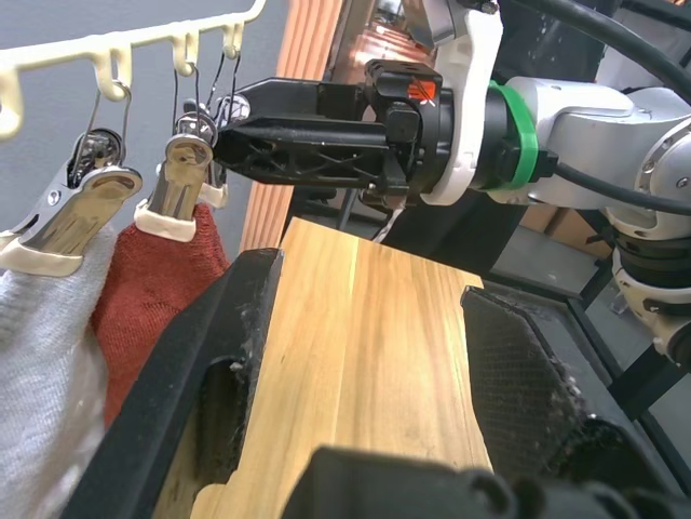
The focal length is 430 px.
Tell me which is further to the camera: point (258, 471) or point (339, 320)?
point (339, 320)

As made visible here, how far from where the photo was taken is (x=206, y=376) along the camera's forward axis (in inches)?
2.36

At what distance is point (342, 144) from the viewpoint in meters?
0.14

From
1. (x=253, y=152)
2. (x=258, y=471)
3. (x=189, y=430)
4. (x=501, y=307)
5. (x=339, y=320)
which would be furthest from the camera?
(x=339, y=320)

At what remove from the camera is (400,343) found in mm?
438

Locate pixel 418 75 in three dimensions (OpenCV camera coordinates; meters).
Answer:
(0.027, -0.067, 0.157)

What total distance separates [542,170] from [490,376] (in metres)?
0.12

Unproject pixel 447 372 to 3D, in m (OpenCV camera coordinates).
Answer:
(0.099, 0.111, 0.413)

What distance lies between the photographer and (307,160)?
0.14 metres

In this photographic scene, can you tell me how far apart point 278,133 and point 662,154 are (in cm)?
16.1

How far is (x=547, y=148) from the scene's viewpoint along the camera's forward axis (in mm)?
182

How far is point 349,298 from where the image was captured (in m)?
0.49

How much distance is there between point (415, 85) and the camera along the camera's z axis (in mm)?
156

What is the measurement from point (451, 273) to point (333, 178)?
42.0cm

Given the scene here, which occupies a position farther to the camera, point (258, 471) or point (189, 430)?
point (258, 471)

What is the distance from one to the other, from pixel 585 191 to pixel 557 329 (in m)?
0.14

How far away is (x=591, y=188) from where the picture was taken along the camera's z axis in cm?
18.1

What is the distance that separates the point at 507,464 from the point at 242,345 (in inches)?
2.01

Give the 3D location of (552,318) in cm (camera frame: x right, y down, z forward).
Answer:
(3.9, 1.1, 7.9)

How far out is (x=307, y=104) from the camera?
182mm

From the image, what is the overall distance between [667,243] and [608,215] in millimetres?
31

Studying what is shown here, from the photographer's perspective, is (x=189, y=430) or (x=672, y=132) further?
(x=672, y=132)

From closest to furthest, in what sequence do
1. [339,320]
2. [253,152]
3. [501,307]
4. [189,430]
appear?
[189,430] < [501,307] < [253,152] < [339,320]
